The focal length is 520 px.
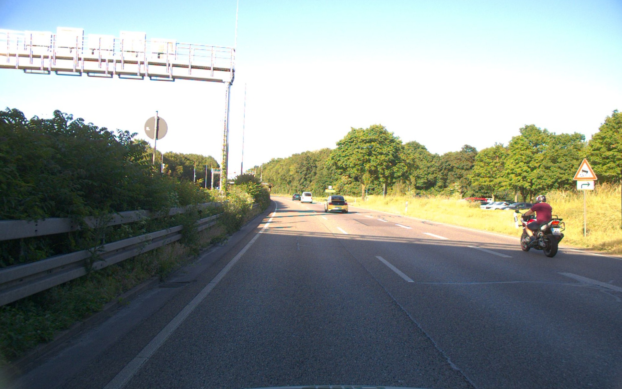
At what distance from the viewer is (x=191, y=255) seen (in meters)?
12.1

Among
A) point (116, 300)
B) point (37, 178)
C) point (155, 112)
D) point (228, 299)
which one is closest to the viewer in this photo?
point (37, 178)

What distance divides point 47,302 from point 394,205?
50630 mm

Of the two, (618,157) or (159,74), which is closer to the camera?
(159,74)

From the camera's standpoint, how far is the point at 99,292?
6.83 meters

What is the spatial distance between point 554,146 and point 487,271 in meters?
69.1

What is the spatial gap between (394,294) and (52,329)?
4.85 m

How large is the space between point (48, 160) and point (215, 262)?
527 centimetres

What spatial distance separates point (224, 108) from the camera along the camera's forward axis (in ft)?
97.9

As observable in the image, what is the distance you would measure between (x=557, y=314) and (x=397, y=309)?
2063mm

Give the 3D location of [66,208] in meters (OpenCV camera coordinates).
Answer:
(-3.15, 0.21, 6.59)

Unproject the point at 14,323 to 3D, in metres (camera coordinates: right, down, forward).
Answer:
(-2.63, 1.09, 4.55)

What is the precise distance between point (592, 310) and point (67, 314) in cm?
668

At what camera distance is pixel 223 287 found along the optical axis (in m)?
8.46

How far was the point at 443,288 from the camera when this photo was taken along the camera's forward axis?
8.57m

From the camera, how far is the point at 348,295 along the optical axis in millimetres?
7921

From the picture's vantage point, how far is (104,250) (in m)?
7.27

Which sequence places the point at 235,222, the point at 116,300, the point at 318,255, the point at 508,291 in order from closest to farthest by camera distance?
1. the point at 116,300
2. the point at 508,291
3. the point at 318,255
4. the point at 235,222

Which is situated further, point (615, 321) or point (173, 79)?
point (173, 79)

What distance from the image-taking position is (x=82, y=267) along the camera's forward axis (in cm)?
644

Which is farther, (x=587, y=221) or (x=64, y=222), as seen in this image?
(x=587, y=221)

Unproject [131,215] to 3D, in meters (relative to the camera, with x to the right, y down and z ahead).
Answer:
(-3.23, 0.40, 9.17)

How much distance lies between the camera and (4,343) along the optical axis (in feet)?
14.3
